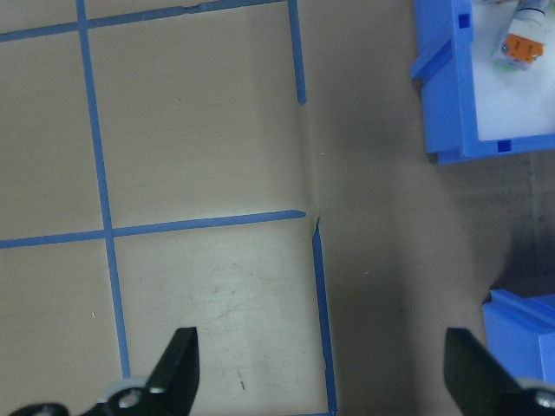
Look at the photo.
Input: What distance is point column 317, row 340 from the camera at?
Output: About 18.1 inches.
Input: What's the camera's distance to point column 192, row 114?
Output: About 18.1 inches.
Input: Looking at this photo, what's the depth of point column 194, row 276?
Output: About 18.4 inches.
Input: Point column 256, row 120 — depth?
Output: About 17.8 inches.
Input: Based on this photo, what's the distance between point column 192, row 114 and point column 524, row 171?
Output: About 14.6 inches.
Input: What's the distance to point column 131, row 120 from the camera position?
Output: About 18.3 inches.
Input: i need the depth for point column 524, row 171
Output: About 17.1 inches.
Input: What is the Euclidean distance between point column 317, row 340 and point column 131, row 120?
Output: About 13.1 inches.
